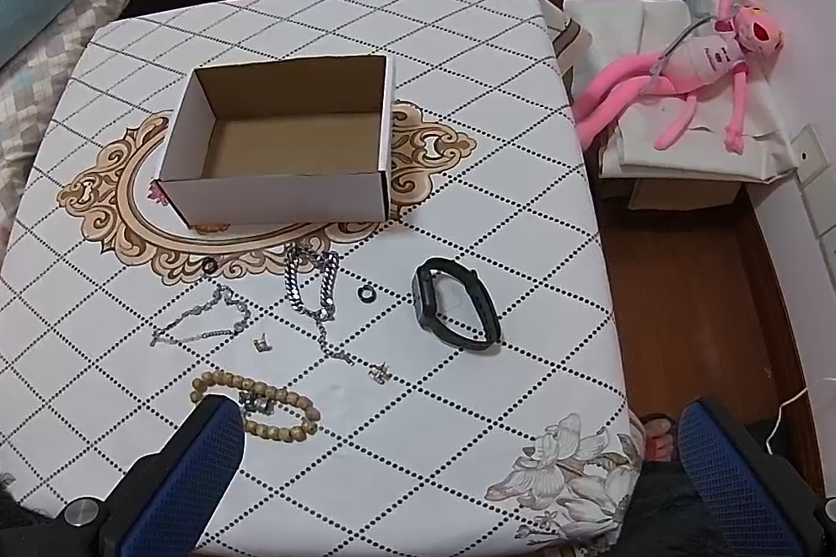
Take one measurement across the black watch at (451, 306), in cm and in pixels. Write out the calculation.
Actual span ~ 5.5 cm
Endpoints: (419, 323), (486, 289)
Apparent span = sqrt((486 - 419)**2 + (323 - 289)**2) = 75 px
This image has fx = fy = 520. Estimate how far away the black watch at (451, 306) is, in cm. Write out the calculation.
Depth = focal length * actual span / apparent span = 520 * 5.5 / 75 = 38.1 cm
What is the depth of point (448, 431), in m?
0.351
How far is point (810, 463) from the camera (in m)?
0.705
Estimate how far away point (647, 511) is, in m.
0.334
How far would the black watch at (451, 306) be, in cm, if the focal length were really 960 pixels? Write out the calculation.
Depth = focal length * actual span / apparent span = 960 * 5.5 / 75 = 70.4 cm
